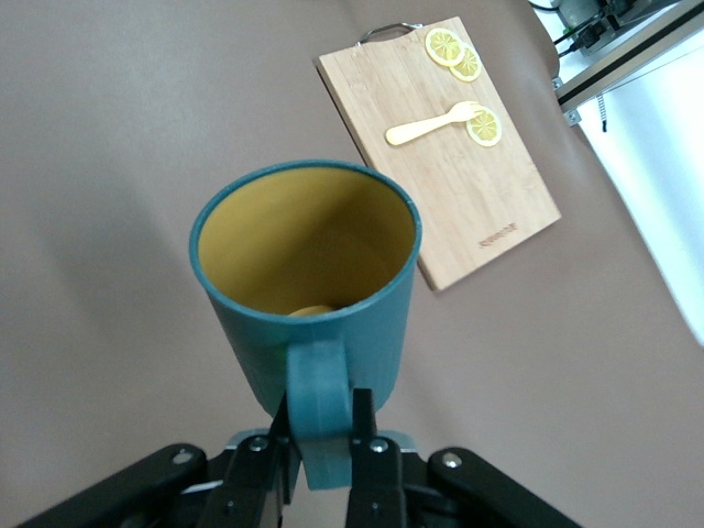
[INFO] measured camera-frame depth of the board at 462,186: 57cm.
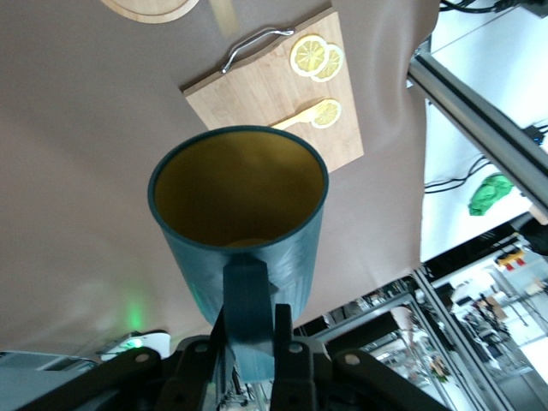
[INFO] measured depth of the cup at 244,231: 23cm.
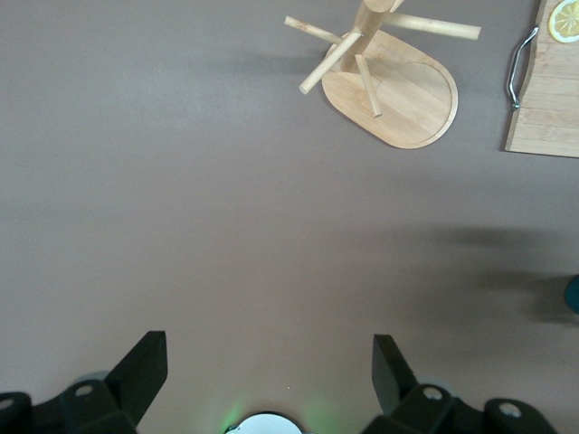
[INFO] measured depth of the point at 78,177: 61cm.
